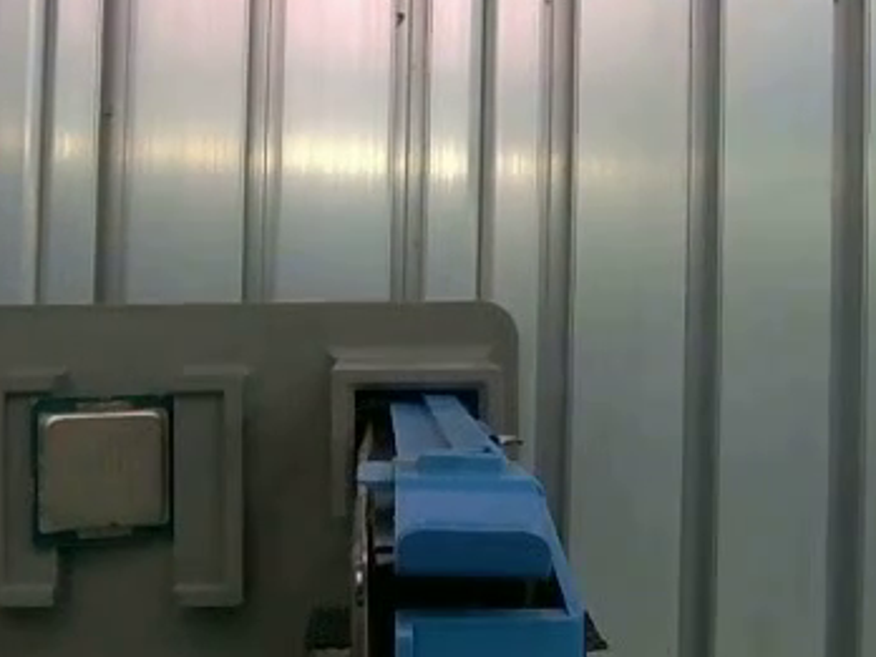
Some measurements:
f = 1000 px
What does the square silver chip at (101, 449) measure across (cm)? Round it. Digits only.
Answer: 3
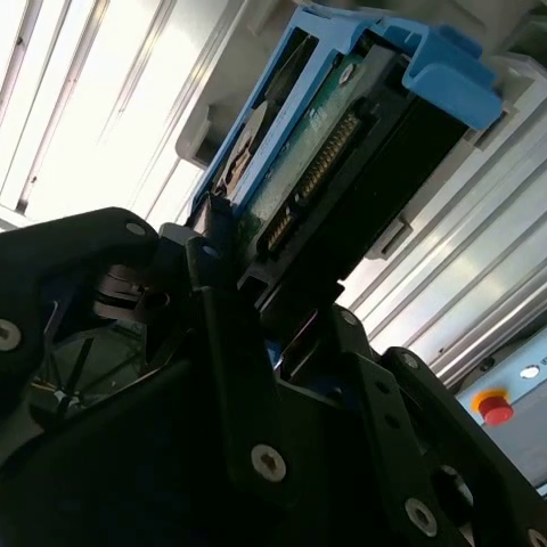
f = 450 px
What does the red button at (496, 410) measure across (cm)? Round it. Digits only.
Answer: 3
